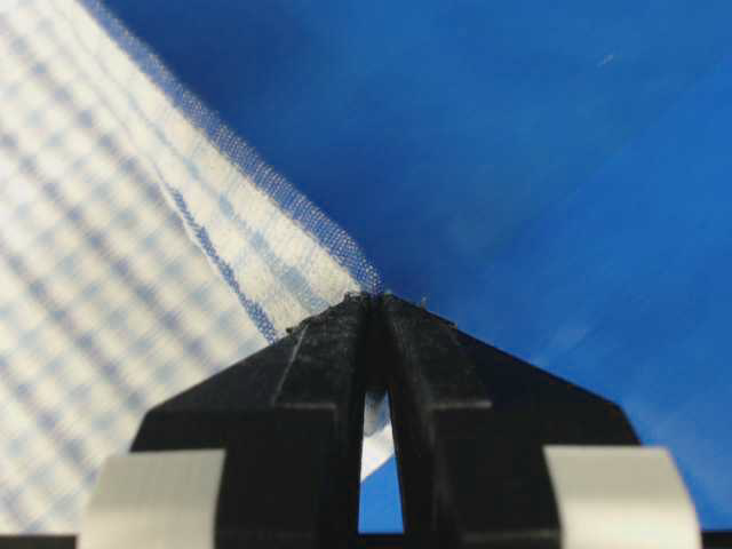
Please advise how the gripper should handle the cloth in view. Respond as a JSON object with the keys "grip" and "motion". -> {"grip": "Keep the jaws closed firmly on the fabric so that it does not slip.", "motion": "Move slowly and smoothly to avoid bunching or snagging the fabric."}
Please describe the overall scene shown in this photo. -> A black gripper with pale bands on both fingers holds the edge of a white and blue checked cloth at its fingertips. The cloth extends across the left side of the view, with part of its edge folded. A plain, bright blue surface fills the rest of the background.
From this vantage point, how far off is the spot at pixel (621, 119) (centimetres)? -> about 25.5 cm
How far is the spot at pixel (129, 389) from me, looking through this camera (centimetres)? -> about 23.1 cm
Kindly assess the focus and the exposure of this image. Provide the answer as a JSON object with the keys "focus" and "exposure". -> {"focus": "Somewhat soft overall, with the fabric weave clearer near the fingertips than at the far left.", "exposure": "Adequate, with the main colours clearly visible, although the black fingers show little detail in their darkest areas."}
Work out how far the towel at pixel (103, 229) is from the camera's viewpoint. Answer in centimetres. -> about 24.0 cm
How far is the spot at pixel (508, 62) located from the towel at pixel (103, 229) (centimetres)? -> about 14.9 cm
